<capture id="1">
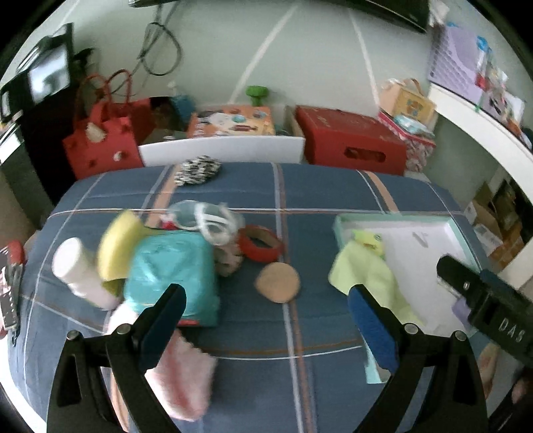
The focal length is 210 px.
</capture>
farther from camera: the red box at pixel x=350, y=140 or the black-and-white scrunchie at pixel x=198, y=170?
The red box
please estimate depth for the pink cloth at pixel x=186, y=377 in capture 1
Approximately 14.1 cm
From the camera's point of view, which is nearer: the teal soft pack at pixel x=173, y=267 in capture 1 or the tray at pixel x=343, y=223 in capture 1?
The teal soft pack
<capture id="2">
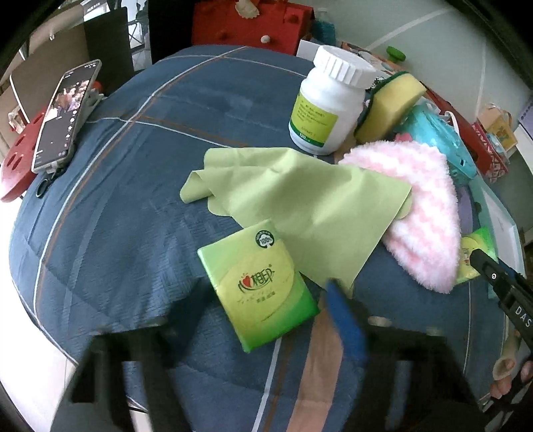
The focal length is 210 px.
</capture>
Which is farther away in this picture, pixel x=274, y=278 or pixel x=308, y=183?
Pixel x=308, y=183
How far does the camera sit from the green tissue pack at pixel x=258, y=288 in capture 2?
Approximately 10.3 cm
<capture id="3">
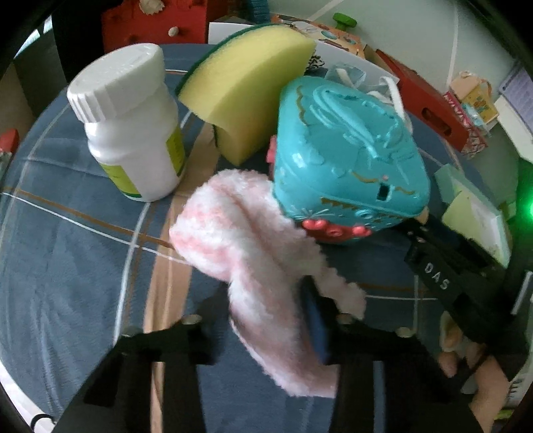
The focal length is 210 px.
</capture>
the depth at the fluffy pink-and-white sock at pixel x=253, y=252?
Approximately 9.3 cm
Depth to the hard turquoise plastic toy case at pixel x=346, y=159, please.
Approximately 6.8 cm
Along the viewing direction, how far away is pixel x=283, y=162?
Approximately 7.4 cm
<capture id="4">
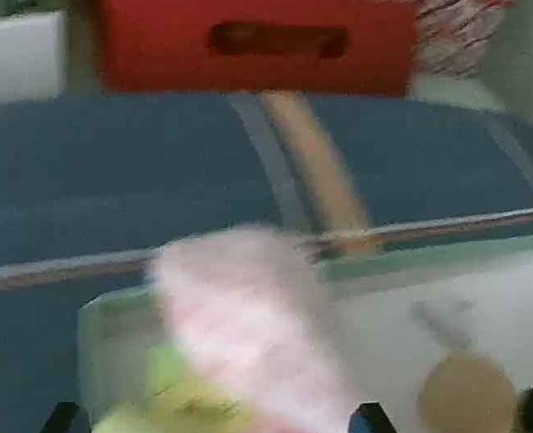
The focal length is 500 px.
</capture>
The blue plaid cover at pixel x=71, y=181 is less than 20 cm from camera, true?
No
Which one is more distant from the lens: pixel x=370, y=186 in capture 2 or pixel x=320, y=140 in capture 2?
Pixel x=320, y=140 in capture 2
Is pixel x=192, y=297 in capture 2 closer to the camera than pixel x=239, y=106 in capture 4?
Yes
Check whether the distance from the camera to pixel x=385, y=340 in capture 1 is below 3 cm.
No
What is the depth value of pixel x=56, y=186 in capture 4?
Approximately 26.9 cm
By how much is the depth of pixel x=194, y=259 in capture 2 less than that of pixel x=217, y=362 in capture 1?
5.5 cm
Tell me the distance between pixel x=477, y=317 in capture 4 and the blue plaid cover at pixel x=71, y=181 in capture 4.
Approximately 24.8 cm
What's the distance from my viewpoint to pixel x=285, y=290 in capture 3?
Approximately 9.5 cm
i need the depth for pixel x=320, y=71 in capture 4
Approximately 49.8 cm
